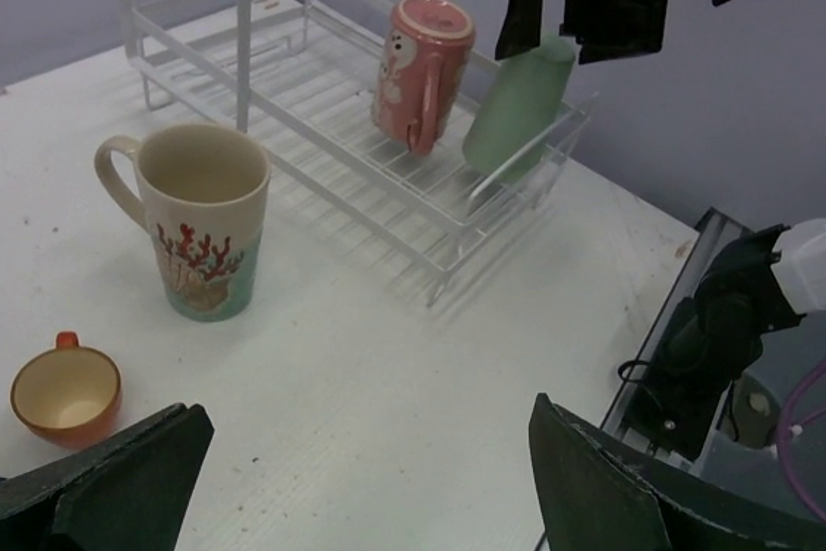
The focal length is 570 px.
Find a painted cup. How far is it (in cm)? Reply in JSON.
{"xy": [201, 173], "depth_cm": 43.9}
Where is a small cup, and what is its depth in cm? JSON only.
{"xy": [68, 390], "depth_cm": 39.8}
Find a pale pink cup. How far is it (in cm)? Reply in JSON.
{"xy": [429, 43], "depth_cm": 52.7}
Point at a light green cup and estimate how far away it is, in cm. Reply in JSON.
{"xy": [523, 100], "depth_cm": 54.3}
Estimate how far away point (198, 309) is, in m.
0.470
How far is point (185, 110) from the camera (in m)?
0.641
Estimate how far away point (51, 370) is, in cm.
38.2
